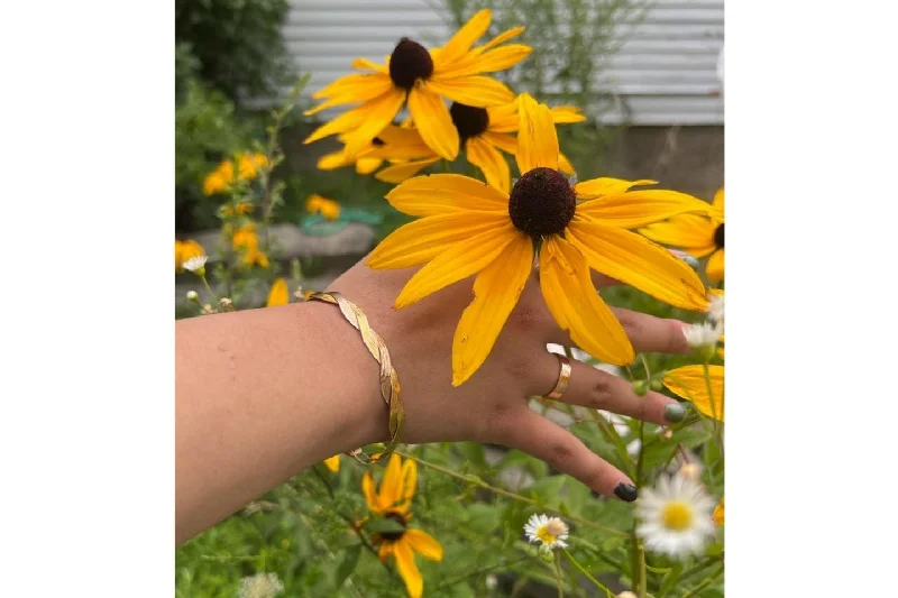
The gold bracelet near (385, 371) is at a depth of 36 centimeters.
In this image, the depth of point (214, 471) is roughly 33 centimeters.
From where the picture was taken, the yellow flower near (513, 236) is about 34 centimeters away.
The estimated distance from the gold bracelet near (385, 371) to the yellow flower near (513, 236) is 7 centimeters.
